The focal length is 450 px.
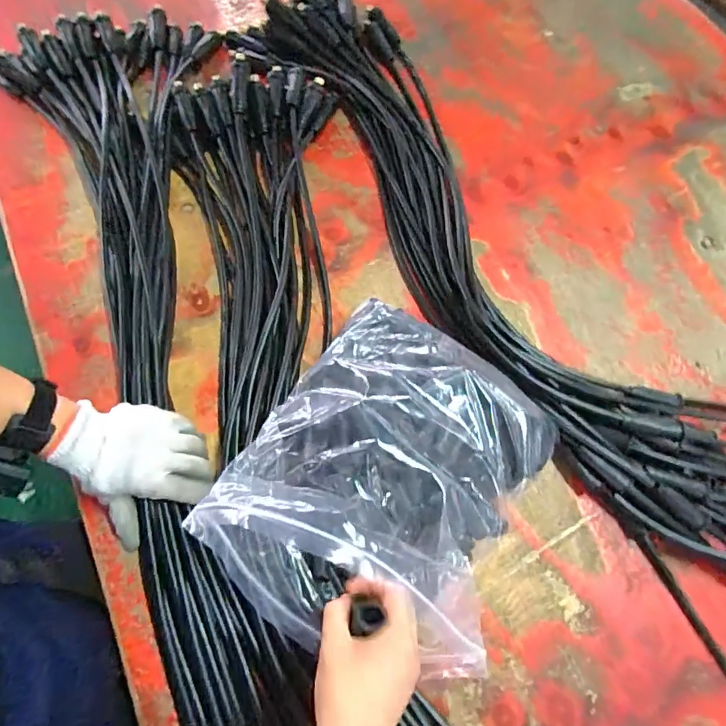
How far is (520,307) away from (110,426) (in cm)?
49.9

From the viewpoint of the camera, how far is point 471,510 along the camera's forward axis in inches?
16.55

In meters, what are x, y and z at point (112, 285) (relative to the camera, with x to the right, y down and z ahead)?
(-0.331, -0.102, 0.607)

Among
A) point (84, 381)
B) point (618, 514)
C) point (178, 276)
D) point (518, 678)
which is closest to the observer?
point (518, 678)

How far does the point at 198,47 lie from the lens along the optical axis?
0.748m

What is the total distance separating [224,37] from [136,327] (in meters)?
0.525

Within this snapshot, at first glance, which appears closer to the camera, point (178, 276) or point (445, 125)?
point (178, 276)

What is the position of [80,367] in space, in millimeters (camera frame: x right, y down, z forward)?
(-342, 5, 559)

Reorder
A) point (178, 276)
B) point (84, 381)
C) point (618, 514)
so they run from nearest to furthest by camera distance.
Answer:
point (618, 514), point (84, 381), point (178, 276)

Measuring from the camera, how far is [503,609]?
1.536 ft

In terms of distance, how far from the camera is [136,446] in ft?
1.513

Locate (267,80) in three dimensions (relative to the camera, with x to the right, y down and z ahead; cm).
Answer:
(-14.2, -42.4, 68.1)

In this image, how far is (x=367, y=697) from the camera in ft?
1.038

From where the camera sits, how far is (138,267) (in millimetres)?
617

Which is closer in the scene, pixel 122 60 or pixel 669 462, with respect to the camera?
pixel 669 462

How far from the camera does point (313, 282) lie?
61.3 cm

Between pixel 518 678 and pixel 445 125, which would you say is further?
pixel 445 125

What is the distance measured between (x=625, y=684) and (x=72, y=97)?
103.4 cm

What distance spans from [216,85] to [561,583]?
80.0 cm

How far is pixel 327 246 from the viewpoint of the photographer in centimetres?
63.3

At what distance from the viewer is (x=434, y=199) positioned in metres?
0.635

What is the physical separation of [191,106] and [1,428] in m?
0.517

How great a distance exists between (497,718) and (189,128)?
81.7cm
